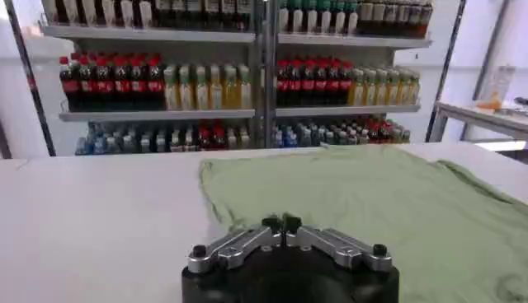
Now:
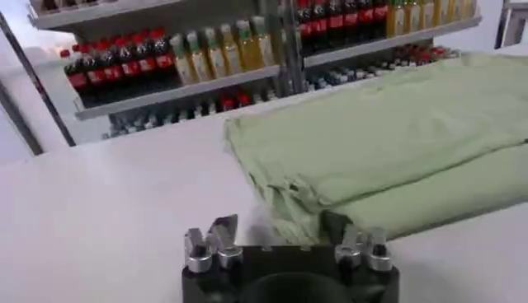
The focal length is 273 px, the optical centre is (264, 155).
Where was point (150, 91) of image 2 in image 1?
[136, 109]
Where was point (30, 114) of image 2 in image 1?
[4, 101]
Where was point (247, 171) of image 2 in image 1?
[212, 207]
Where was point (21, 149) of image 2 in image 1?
out of view
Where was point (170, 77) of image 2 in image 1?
[157, 101]
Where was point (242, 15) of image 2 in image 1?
[230, 59]
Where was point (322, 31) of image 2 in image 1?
[295, 90]
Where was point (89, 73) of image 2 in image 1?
[83, 82]
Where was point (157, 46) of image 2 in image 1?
[151, 72]
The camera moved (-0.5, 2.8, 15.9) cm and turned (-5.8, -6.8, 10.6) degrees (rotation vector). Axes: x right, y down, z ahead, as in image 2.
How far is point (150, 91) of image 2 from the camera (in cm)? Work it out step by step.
Same point in image 1: (136, 109)
Lens distortion: small
With the camera's turn undone = (136, 109) rotated by (5.8, 6.8, -10.6) degrees = (163, 104)
Parallax in x = 163 - 150 = 13 px
Pixels from centre = 163 - 264 = -101 px
Depth = (focal length * move right - pixels from centre * move ahead) / parallax = (273 * (-0.5) - (-101) * 15.9) / 13 = (-136.5 - (-1605.9)) / 13 = 1469.4 / 13 = 113.0 cm
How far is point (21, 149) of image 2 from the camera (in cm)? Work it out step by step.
Same point in image 1: out of view, so can't triangulate
Estimated depth ~ 172.3 cm
